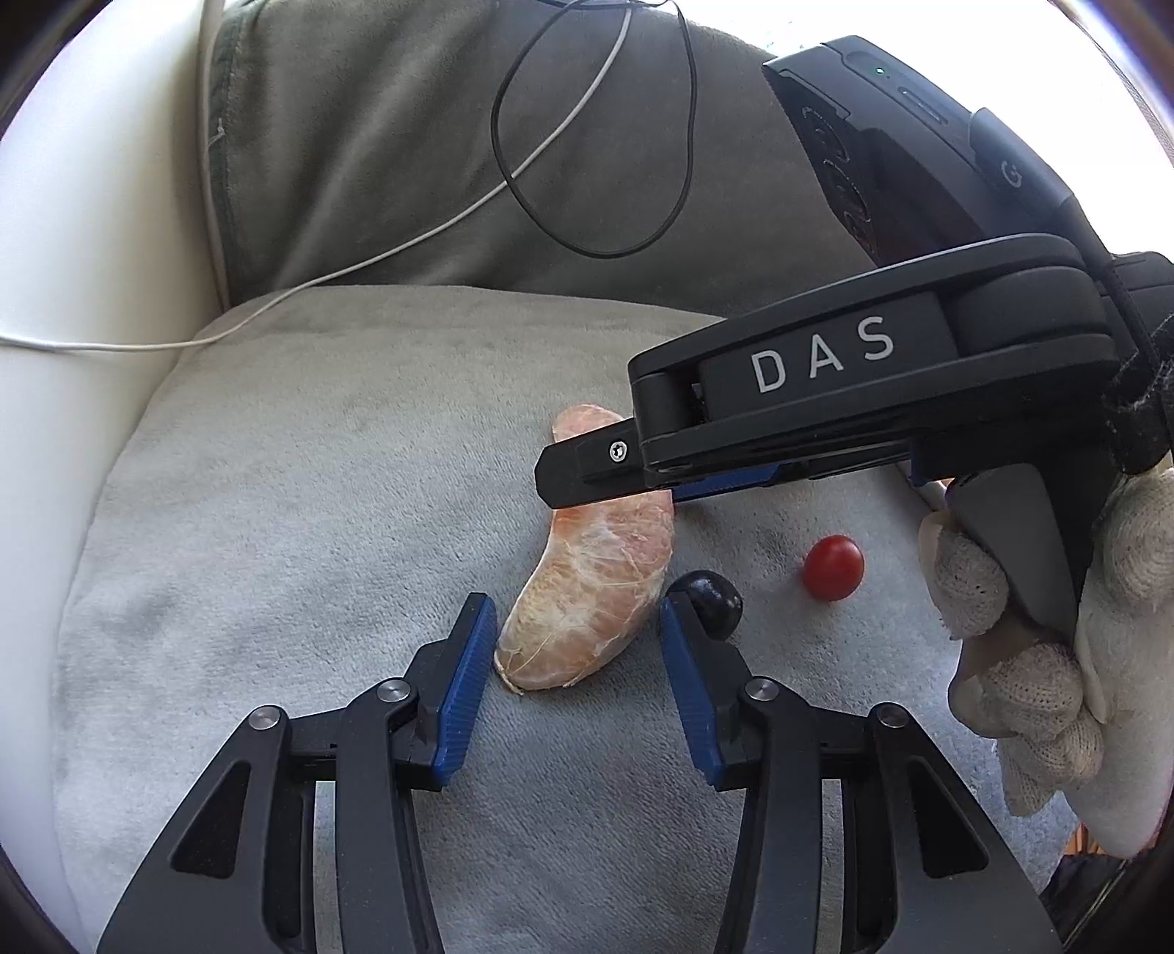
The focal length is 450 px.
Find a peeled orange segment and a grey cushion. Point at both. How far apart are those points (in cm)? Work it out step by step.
Peeled orange segment: pixel (595, 588), depth ≈ 11.8 cm
Grey cushion: pixel (294, 514), depth ≈ 12.8 cm
Offset across the image ≈ 10.0 cm
Depth offset = 12.8 − 11.8 = 1.0 cm
Straight-line distance = √(offset across the image² + depth offset²) = √(10.0² + 1.0²) = 10.0 cm
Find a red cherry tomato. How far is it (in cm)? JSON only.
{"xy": [833, 567], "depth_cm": 14.1}
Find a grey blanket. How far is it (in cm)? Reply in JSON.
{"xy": [441, 147], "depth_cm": 17.9}
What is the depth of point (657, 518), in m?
0.13
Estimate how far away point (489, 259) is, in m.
0.24
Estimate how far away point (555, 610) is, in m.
0.12
